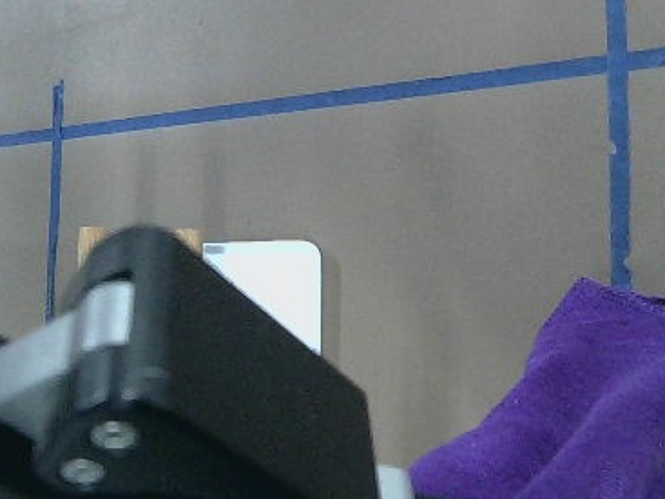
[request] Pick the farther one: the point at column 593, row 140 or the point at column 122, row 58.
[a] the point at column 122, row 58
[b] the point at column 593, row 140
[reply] [a] the point at column 122, row 58
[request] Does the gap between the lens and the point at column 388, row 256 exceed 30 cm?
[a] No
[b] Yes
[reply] [b] Yes
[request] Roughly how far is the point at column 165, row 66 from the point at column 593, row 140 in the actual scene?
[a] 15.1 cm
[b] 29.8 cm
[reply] [b] 29.8 cm
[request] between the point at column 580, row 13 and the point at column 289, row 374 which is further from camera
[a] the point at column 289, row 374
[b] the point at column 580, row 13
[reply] [b] the point at column 580, row 13
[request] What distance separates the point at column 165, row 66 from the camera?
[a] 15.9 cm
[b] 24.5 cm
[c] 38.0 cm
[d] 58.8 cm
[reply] [d] 58.8 cm
